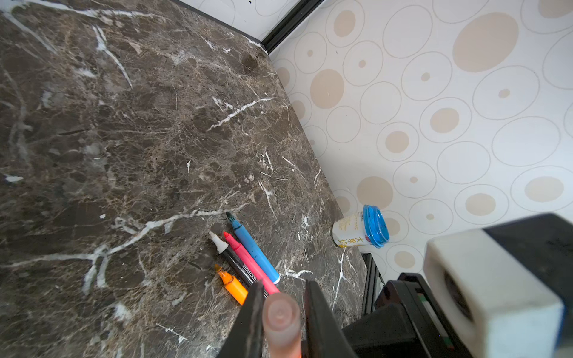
Of the surface at (259, 251) and the surface at (264, 222), the lower depth value goes to the surface at (259, 251).
Of the surface at (207, 50) and the surface at (442, 49), the lower depth value goes to the surface at (207, 50).
Of the surface at (59, 252) and the surface at (90, 128), the lower depth value goes to the surface at (59, 252).
The segment joining the surface at (175, 129) and the surface at (207, 50) has a length of 7.7 inches.
The surface at (175, 129) appears at a camera distance of 10.3 inches.
The actual distance between the surface at (442, 49) and the surface at (59, 252) is close to 28.1 inches.
Straight-line distance, the surface at (264, 222) to the surface at (259, 251): 2.2 inches.
